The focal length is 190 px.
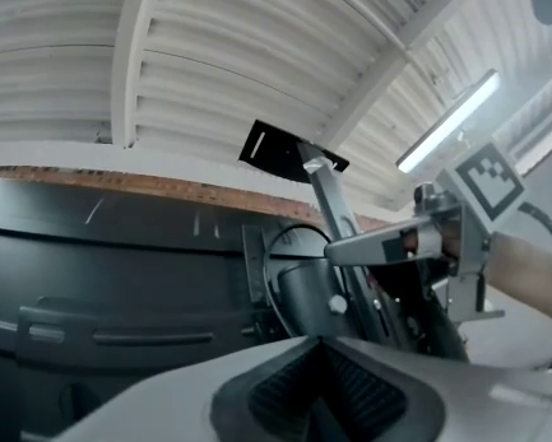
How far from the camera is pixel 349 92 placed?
50.17 inches

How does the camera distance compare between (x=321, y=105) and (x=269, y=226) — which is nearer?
(x=269, y=226)

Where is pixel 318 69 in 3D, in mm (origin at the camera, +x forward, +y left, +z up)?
(1136, -244, 1047)

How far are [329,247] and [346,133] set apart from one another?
1.476 metres

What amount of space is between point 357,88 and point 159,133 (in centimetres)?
147.5

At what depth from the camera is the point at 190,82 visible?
3.611 feet

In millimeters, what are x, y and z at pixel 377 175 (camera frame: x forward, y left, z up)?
(2029, -1164, 563)

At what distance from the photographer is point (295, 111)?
54.37 inches

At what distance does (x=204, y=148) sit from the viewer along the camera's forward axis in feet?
4.973

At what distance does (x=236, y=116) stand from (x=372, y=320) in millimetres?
1526

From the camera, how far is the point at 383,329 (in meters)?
0.177

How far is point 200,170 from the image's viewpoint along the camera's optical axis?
4.535ft

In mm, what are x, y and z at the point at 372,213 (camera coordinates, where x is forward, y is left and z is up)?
(2113, -1147, 112)

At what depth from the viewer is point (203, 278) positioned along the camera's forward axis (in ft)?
0.734

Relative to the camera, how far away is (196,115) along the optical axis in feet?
4.248

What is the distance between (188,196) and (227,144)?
0.641 meters

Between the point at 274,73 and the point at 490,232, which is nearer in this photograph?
the point at 490,232

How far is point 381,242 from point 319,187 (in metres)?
0.179

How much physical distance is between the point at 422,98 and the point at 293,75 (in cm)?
114.6

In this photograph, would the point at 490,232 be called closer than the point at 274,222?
Yes

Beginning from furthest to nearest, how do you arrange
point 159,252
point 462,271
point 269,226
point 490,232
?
point 269,226 → point 159,252 → point 462,271 → point 490,232

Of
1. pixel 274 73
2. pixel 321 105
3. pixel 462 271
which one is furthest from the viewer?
pixel 321 105

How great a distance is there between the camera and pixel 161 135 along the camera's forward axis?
1.346m
